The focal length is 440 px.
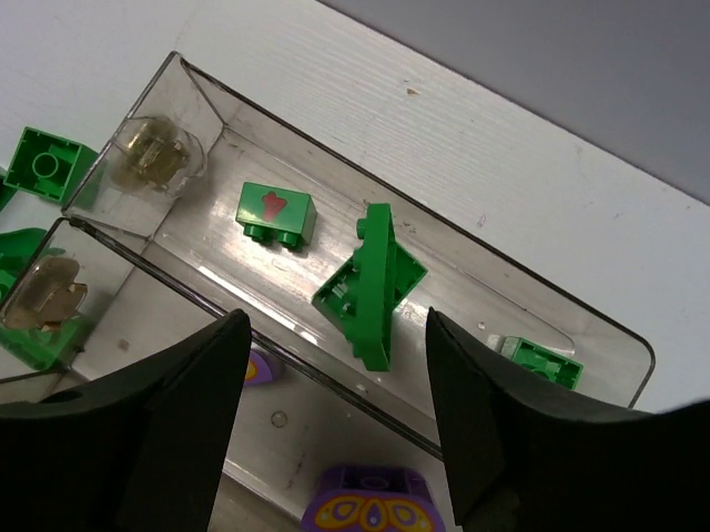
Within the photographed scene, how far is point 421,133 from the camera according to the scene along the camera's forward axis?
9.30 inches

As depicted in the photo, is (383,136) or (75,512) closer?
(75,512)

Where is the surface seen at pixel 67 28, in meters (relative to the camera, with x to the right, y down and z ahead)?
(-0.164, -0.139, 0.244)

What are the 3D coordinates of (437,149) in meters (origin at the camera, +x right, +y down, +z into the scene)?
(0.045, -0.067, 0.235)

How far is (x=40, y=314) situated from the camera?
18.8 centimetres

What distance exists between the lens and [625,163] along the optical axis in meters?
0.23

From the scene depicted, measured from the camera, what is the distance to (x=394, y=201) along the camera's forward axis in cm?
18.3

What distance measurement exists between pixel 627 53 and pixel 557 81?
4.3cm

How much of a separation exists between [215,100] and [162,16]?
0.09m

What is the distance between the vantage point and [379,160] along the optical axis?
235mm

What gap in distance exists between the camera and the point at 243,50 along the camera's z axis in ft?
0.79

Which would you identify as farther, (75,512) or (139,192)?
(139,192)

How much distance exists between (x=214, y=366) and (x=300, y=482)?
0.443ft

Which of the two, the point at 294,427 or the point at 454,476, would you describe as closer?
the point at 454,476

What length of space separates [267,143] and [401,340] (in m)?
0.12

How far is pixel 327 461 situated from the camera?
0.22 m

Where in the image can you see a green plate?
(369, 286)

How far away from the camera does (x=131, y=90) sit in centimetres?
24.1
